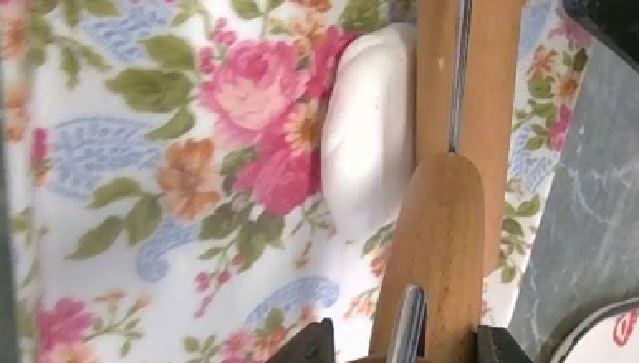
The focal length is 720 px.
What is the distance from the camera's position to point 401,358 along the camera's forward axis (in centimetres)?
10.6

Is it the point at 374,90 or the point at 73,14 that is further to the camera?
the point at 374,90

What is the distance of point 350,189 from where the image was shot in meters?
0.24

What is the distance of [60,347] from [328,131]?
99 mm

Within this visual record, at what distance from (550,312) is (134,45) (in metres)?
0.29

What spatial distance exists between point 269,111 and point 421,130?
0.05 m

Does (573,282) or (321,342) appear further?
(573,282)

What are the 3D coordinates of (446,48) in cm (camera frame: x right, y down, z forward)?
(3.7, -3.8, 20.9)

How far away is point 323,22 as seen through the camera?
220 millimetres

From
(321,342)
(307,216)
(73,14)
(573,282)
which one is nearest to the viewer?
(321,342)

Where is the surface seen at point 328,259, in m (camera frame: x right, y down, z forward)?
(0.004, 0.028, 0.262)

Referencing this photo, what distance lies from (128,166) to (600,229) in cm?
28.2

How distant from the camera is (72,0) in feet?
0.59

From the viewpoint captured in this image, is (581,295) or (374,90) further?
(581,295)

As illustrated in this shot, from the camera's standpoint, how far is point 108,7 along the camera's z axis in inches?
7.24

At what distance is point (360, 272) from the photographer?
0.905ft

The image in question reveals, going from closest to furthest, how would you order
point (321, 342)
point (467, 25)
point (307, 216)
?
point (321, 342) → point (467, 25) → point (307, 216)

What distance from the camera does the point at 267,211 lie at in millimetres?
237

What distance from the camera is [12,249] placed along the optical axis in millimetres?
197

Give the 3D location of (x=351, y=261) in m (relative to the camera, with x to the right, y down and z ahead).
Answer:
(0.013, 0.030, 0.270)

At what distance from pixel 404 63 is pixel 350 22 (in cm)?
2.1

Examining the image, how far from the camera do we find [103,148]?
0.20 metres

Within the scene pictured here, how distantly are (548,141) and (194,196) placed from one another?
0.520ft
